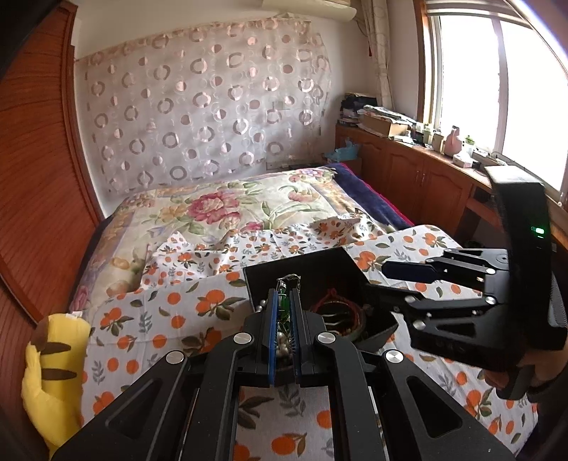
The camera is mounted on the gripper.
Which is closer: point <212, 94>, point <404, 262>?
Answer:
It's point <404, 262>.
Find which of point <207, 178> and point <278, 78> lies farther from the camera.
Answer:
The more distant is point <207, 178>.
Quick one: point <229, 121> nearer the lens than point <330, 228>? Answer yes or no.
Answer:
no
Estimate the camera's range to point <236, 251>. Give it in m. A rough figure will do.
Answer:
Close to 0.8 m.
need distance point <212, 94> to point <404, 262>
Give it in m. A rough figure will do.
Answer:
About 1.9 m, straight-line.
